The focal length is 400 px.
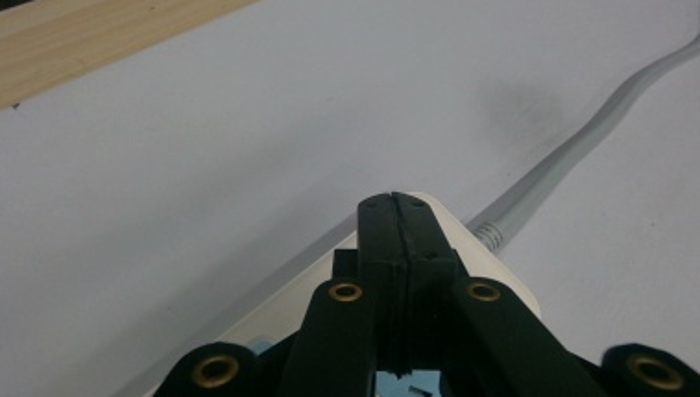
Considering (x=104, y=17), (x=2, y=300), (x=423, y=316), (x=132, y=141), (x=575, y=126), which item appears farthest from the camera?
(x=104, y=17)

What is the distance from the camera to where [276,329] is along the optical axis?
0.130 metres

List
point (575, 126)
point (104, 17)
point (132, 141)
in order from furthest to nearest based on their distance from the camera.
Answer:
point (104, 17), point (575, 126), point (132, 141)

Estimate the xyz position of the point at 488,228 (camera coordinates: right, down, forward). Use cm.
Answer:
(6.5, 1.4, 18.8)

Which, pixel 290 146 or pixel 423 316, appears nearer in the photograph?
pixel 423 316

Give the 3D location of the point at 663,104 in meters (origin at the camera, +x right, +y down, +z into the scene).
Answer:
(0.196, -0.059, 0.248)

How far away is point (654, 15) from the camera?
29.0 cm

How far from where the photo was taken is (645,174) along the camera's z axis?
219 mm

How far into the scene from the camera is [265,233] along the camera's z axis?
0.578ft

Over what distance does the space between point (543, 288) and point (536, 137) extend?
87mm

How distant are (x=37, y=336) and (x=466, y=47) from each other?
25.8 centimetres

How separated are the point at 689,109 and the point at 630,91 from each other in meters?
0.038

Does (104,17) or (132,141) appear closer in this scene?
(132,141)

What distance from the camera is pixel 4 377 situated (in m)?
0.140

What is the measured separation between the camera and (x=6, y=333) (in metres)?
0.146

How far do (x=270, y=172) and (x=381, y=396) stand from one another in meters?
0.110

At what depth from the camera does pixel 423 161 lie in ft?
0.672

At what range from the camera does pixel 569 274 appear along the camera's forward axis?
0.185 meters

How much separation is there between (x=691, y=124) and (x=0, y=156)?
37.1 centimetres

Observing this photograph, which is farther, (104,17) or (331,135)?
(104,17)

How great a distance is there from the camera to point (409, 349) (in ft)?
0.264

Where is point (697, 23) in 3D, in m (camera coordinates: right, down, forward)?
(0.255, -0.129, 0.292)
